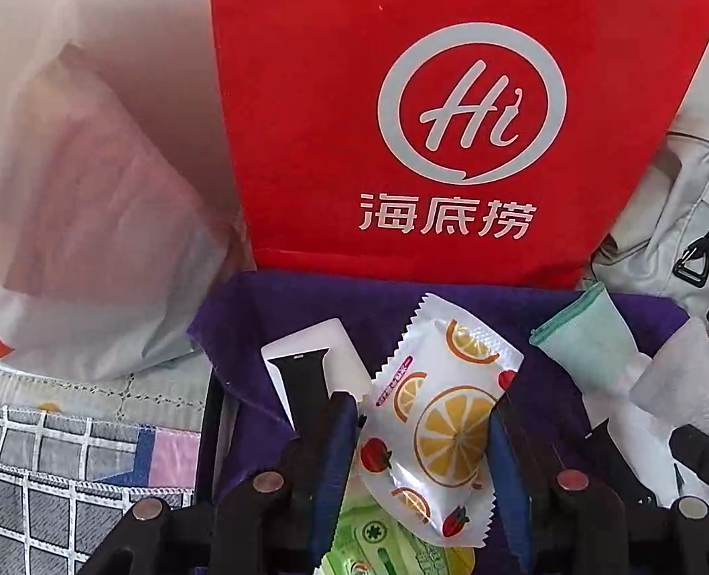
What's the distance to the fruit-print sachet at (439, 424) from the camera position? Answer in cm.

~11.2 centimetres.

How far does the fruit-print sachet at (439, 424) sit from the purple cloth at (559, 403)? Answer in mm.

~169 millimetres.

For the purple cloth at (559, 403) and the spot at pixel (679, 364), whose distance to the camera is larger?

The purple cloth at (559, 403).

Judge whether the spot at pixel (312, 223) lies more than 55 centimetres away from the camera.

No.

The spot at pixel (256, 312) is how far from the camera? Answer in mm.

~243 millimetres.

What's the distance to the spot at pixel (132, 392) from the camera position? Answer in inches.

~9.3 inches.

